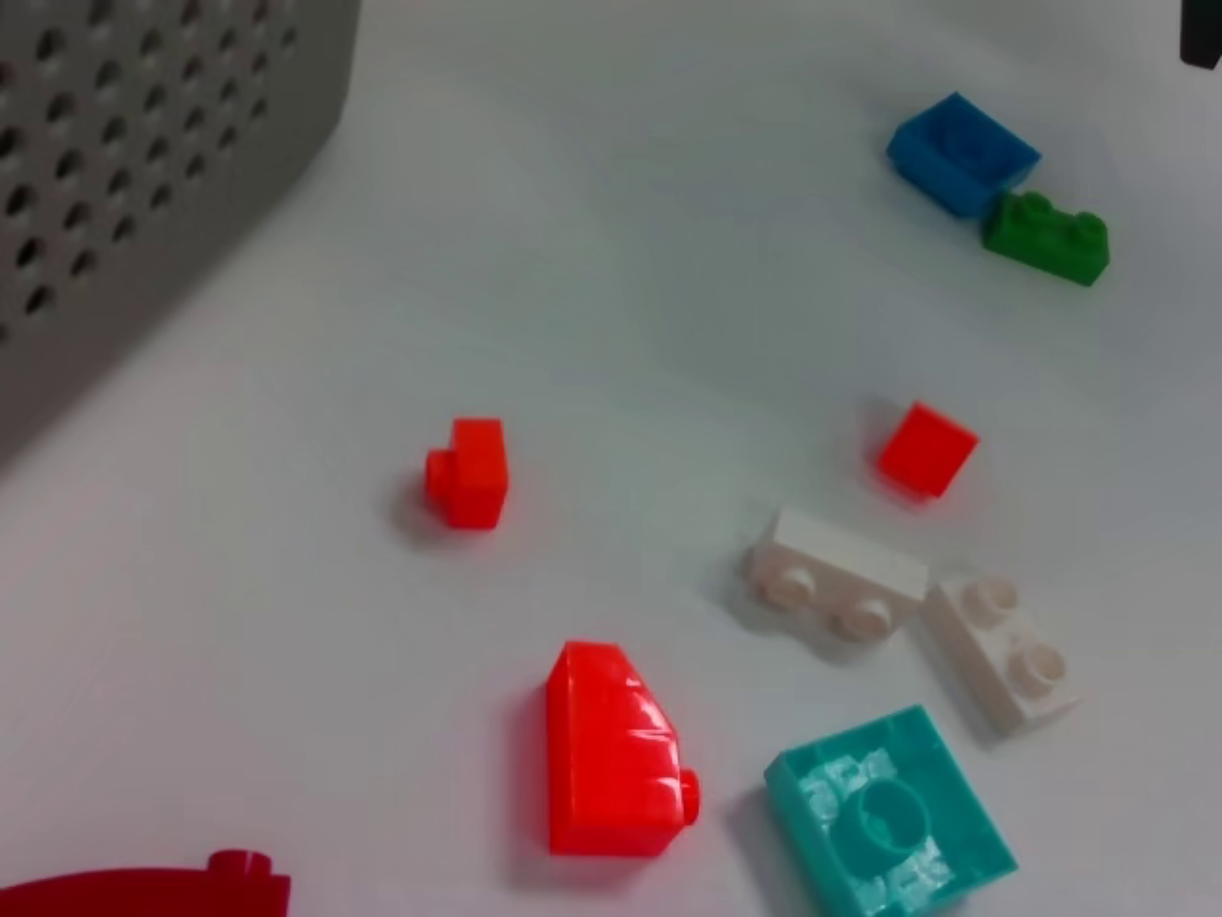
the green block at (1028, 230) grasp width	1.7 cm.
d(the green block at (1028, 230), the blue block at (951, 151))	3.1 cm.
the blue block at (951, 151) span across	3.2 cm.
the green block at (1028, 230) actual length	3.2 cm.
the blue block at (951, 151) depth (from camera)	32.6 cm.
